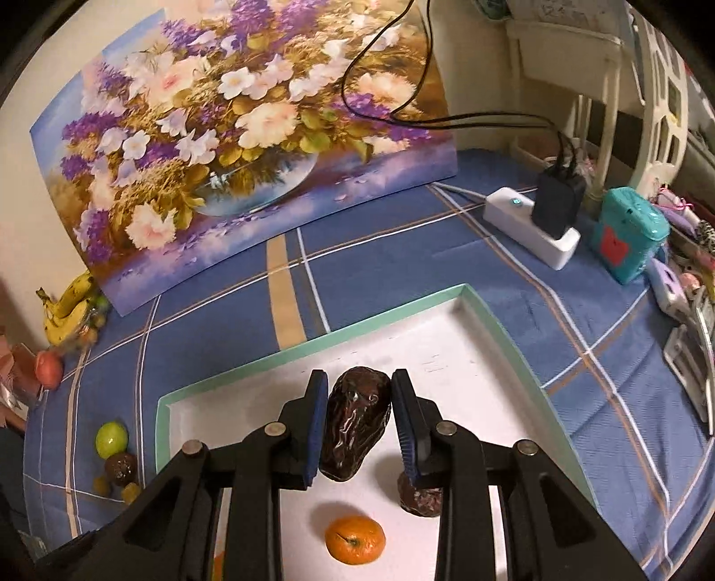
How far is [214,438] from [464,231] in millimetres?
328

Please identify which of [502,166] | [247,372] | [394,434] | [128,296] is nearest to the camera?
[394,434]

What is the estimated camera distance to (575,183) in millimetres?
169

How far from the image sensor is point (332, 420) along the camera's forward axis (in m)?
0.111

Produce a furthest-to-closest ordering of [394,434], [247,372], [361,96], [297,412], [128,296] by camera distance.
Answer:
[128,296], [361,96], [247,372], [394,434], [297,412]

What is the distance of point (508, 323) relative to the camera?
206 millimetres

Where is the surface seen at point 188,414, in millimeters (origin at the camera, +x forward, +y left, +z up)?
(210, 159, -102)

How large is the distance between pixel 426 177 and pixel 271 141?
21.6 cm

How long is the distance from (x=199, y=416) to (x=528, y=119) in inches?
26.96

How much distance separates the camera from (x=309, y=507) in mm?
152

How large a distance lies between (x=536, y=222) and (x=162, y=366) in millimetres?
436

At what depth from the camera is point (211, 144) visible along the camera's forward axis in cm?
25.1

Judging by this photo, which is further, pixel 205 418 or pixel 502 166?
pixel 502 166

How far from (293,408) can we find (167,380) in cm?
23.7

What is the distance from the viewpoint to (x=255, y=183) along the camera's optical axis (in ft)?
0.979

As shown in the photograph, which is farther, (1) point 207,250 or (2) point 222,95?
(1) point 207,250

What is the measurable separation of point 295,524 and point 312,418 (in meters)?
0.130

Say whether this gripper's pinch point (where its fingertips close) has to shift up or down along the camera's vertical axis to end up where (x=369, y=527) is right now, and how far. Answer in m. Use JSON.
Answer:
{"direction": "down", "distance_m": 0.091}

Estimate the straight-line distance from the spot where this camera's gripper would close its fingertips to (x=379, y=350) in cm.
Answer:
9.0

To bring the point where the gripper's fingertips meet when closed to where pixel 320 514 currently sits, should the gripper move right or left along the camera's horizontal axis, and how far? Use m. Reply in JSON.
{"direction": "left", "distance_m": 0.026}

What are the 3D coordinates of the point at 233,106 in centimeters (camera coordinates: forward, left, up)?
(23.1, 14.4, 23.4)

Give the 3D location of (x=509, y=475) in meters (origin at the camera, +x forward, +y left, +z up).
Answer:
(0.062, -0.047, -0.052)

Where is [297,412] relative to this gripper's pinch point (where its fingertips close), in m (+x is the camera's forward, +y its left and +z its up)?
(-0.038, 0.022, -0.001)

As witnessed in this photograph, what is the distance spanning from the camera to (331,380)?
0.210 metres

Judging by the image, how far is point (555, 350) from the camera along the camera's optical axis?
0.182m

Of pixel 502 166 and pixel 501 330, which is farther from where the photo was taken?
pixel 502 166

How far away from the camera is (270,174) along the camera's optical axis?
0.297 meters
